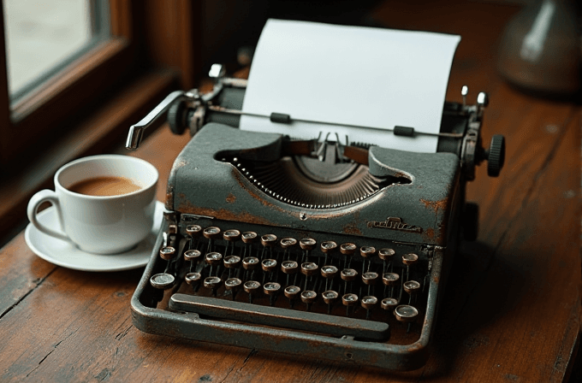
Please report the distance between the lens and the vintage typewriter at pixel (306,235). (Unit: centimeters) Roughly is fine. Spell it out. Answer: One hundred nine centimetres.
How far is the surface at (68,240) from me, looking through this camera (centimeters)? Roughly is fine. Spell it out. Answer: One hundred sixteen centimetres.
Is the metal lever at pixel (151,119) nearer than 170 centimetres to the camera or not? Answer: Yes.
